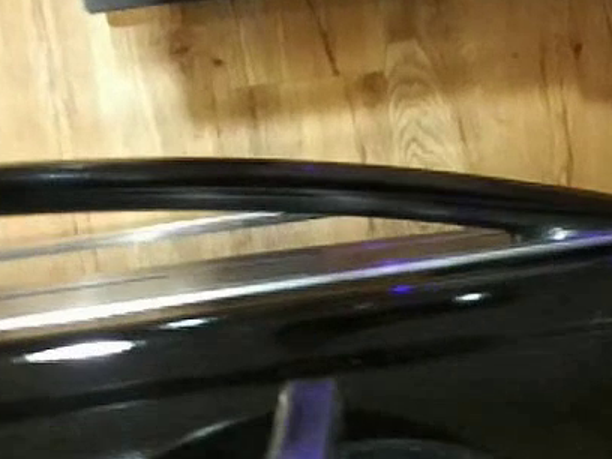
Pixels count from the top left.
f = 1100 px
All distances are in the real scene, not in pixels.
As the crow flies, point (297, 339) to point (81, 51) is 94.0 centimetres.
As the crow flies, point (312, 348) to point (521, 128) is 93.4 centimetres.
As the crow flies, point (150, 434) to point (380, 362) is 8.7 centimetres.
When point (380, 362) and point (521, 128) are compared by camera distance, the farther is point (521, 128).
